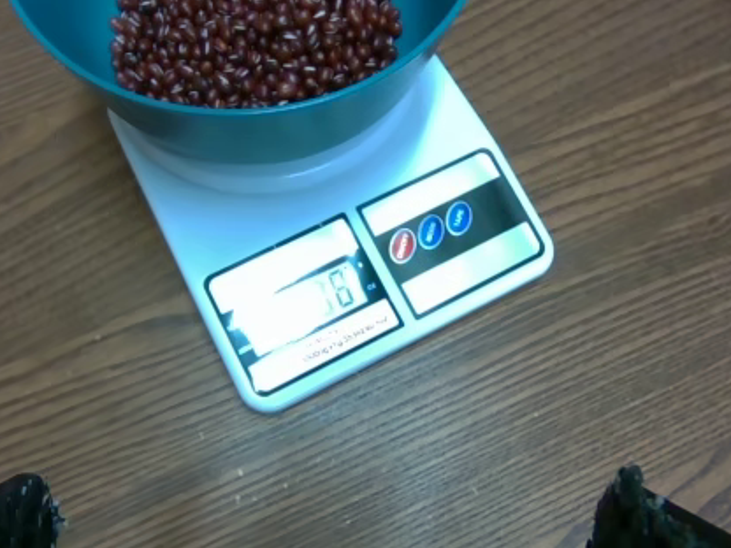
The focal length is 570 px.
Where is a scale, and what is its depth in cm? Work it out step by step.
Pixel: (350, 245)
Edges: (180, 269), (480, 119)
Span in the image = sqrt((480 - 180)**2 + (269 - 119)**2) = 335 px
Physical span ~ 15.2 cm
Distance = focal length * physical span / span in the image = 570 * 15.2 / 335 = 25.9 cm
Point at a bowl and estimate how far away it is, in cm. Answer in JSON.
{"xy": [245, 136], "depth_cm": 18.6}
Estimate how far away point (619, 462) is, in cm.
24.2
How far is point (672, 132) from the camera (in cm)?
28.8
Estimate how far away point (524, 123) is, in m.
0.289
